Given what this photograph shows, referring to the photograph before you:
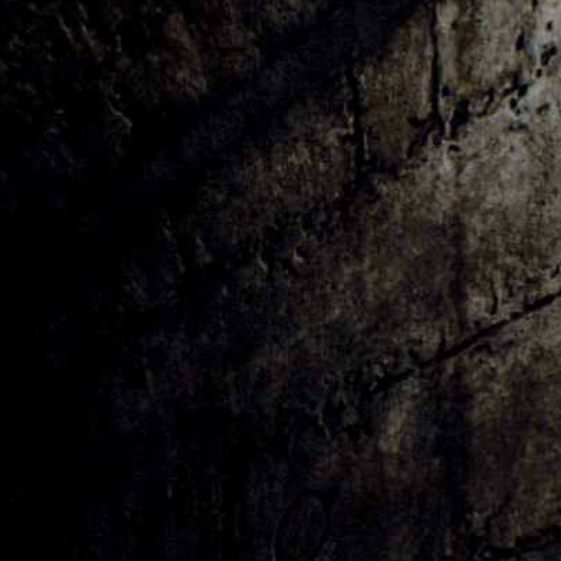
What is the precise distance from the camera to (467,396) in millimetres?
689

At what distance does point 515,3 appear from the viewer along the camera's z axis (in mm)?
598

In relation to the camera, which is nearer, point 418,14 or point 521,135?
point 418,14

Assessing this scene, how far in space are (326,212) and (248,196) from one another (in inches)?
4.6

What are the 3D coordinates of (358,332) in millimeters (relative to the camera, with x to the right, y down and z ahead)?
(116, 81, 708)

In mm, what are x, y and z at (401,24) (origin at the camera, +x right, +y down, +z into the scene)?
(143, -310, 584)

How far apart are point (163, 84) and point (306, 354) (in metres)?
0.44

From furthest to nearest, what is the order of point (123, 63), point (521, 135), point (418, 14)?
point (521, 135) → point (418, 14) → point (123, 63)

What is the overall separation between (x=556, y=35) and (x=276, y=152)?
369 mm

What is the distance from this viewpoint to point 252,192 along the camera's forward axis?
636 millimetres

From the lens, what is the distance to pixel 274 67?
56 cm

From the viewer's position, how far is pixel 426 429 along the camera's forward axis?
2.28 feet

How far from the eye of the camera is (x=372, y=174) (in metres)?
0.66

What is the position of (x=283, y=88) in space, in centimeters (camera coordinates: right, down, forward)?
(0, -24, 57)

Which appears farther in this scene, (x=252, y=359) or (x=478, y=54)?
(x=252, y=359)

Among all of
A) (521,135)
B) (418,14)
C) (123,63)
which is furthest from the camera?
(521,135)

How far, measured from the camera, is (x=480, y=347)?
0.69 metres

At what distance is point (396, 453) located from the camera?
0.70 metres

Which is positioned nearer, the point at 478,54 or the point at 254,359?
the point at 478,54

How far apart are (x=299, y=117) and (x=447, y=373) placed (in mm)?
425

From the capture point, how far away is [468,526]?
657 millimetres

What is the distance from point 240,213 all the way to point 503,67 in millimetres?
382

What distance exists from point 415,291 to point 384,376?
137mm
